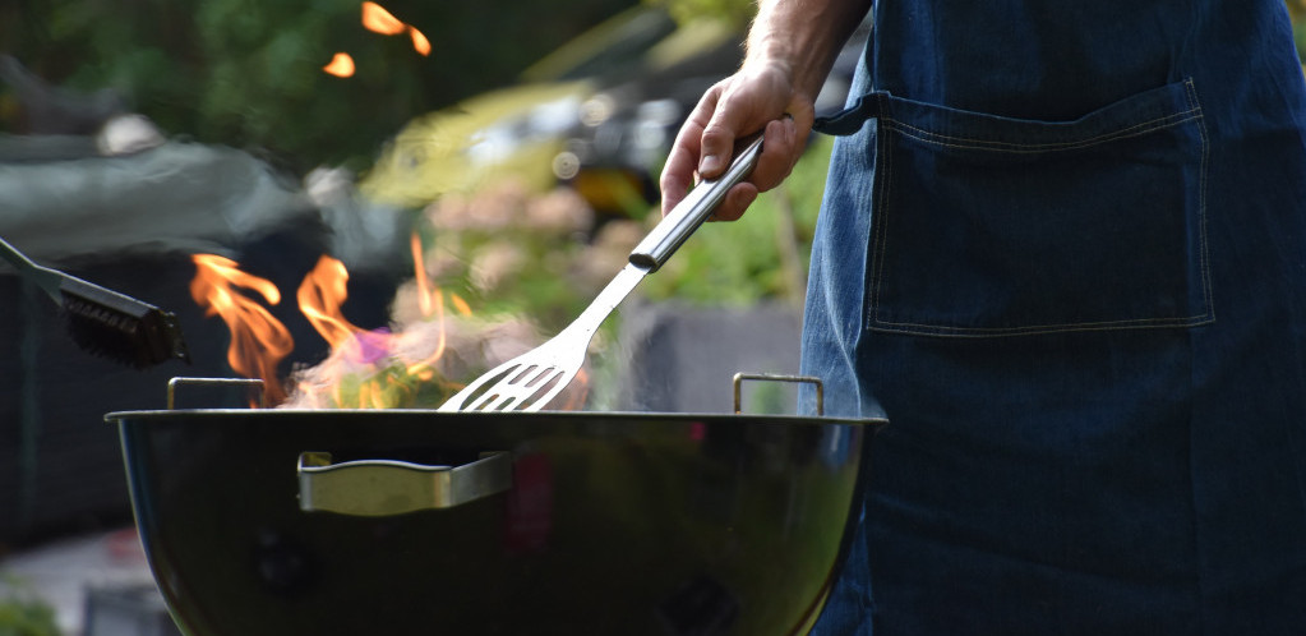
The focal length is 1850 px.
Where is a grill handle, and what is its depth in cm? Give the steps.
Location: (397, 483)
Edge pixels: (300, 488), (510, 480)
Size in pixels = √((510 - 300)² + (488 - 480)²) = 210 px
Real size ≈ 12.8 cm
Distance from the camera = focal length × real size / size in pixels = 1850 × 12.8 / 210 = 112.8 cm
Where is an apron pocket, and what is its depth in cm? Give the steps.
Location: (1039, 220)
Edge pixels: (872, 230), (1204, 210)
Size in pixels = √((1204 - 872)² + (230 - 210)²) = 333 px
Real size ≈ 25.8 cm
Distance from the camera = focal length × real size / size in pixels = 1850 × 25.8 / 333 = 143.3 cm
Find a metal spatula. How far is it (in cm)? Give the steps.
Location: (577, 335)
Edge pixels: (442, 410), (760, 150)
Size in pixels = √((760 - 442)² + (410 - 150)²) = 411 px
Real size ≈ 29.5 cm
Distance from the camera = focal length × real size / size in pixels = 1850 × 29.5 / 411 = 132.8 cm
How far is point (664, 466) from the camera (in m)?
1.175
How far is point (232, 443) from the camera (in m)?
1.172
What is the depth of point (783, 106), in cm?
145.5
